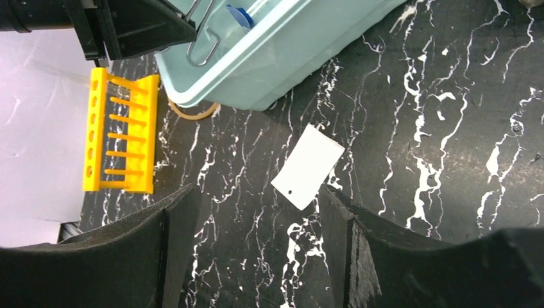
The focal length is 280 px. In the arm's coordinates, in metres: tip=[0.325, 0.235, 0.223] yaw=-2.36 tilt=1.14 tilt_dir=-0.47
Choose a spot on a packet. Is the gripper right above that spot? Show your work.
Packet: at (308, 165)
Going straight down, the gripper lands at: (365, 196)
Offset right in the image: about -0.067 m
Offset up in the image: about 0.041 m
Image right, in the arm's axes = (cos(yaw), sin(yaw)) = (cos(-2.36), sin(-2.36)) = (-0.710, -0.704)
Image up, in the arm's axes = (-sin(yaw), cos(yaw)) = (0.704, -0.710)
Move = offset right * image right + offset up * image up = -0.067 * (-0.710, -0.704) + 0.041 * (0.704, -0.710) = (0.076, 0.018) m
New position = tip + move = (0.325, 0.235) + (0.076, 0.018) = (0.401, 0.253) m
Distance to move = sqrt(0.076^2 + 0.018^2) = 0.078 m
Lined up (within 0.02 m)? 0.078 >= 0.02, so no
